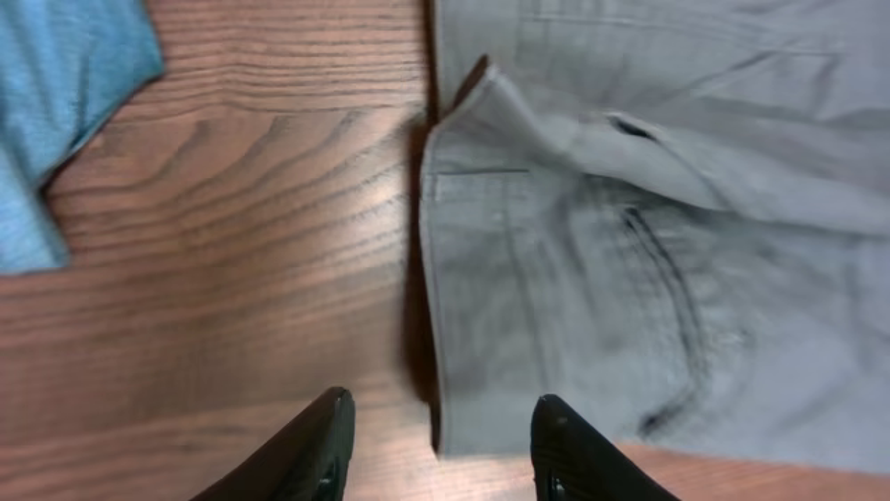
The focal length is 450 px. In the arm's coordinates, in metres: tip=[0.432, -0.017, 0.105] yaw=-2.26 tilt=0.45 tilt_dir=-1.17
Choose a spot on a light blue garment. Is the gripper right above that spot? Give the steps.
Light blue garment: pixel (81, 50)
Going straight down, the gripper lands at: (388, 310)
Offset right in the image ≈ -0.112 m
Offset up in the image ≈ 0.100 m
Image right, in the arm's axes = (cos(yaw), sin(yaw)) = (cos(-2.26), sin(-2.26)) = (-0.636, -0.772)
Image up, in the arm's axes = (-sin(yaw), cos(yaw)) = (0.772, -0.636)
Move = offset right × image right + offset up × image up = -0.112 × (-0.636, -0.772) + 0.100 × (0.772, -0.636) = (0.148, 0.023) m
Target = tip + move = (0.432, -0.017) + (0.148, 0.023) = (0.580, 0.006) m
Length of the move = √(0.148² + 0.023²) = 0.150 m
Lined up (within 0.02 m)? 0.150 ≥ 0.02, so no
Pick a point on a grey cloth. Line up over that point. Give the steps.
Grey cloth: pixel (657, 199)
Going straight down, the gripper lands at: (388, 310)
Offset right in the image ≈ 0.137 m
Offset up in the image ≈ 0.054 m
Image right, in the arm's axes = (cos(yaw), sin(yaw)) = (cos(-2.26), sin(-2.26)) = (-0.636, -0.772)
Image up, in the arm's axes = (-sin(yaw), cos(yaw)) = (0.772, -0.636)
Move = offset right × image right + offset up × image up = 0.137 × (-0.636, -0.772) + 0.054 × (0.772, -0.636) = (-0.045, -0.140) m
Target = tip + move = (0.432, -0.017) + (-0.045, -0.140) = (0.387, -0.157) m
Length of the move = √((-0.045)² + (-0.140)²) = 0.147 m
Lined up before moving (within 0.02 m)? 0.147 ≥ 0.02, so no
